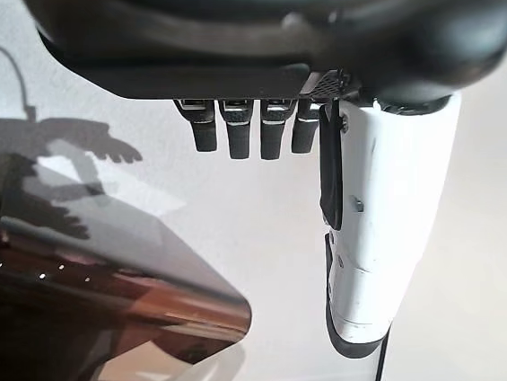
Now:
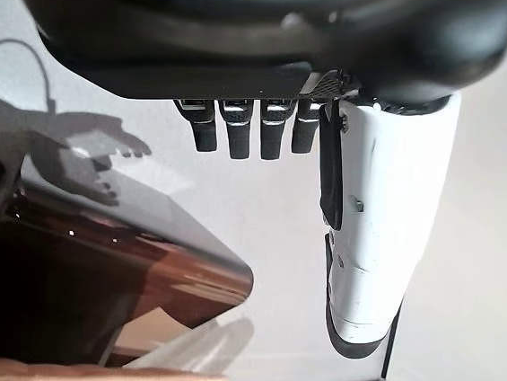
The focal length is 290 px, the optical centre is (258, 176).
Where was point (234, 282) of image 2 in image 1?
[232, 316]
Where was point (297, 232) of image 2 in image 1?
[289, 249]
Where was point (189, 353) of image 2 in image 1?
out of view
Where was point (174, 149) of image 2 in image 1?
[163, 163]
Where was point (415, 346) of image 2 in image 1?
[408, 364]
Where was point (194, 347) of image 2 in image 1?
[181, 378]
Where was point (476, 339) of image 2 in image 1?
[468, 356]
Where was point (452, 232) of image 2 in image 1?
[442, 246]
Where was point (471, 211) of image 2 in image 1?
[460, 226]
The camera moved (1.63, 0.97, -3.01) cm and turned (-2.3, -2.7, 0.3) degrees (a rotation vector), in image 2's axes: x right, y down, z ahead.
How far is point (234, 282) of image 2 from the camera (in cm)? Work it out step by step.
In image 1: (232, 316)
Lens distortion: small
Without the rotation = (232, 316) rotated by (2.3, 2.7, -0.3) degrees = (247, 302)
Disparity in y = 302 - 282 = 20 px
Pixels from centre = 302 - 176 = 126 px
Depth = (focal length * move down - pixels from centre * move ahead) / disparity = (290 * 0.97 - 126 * (-3.01)) / 20 = (281.3 - (-379.26)) / 20 = 660.56 / 20 = 33.0 cm
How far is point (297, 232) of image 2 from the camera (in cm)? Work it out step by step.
In image 1: (289, 249)
Lens distortion: small
Without the rotation = (289, 249) rotated by (2.3, 2.7, -0.3) degrees = (303, 237)
Disparity in x = 303 - 297 = 6 px, too small to triangulate
Estimated depth: about 98.0 cm
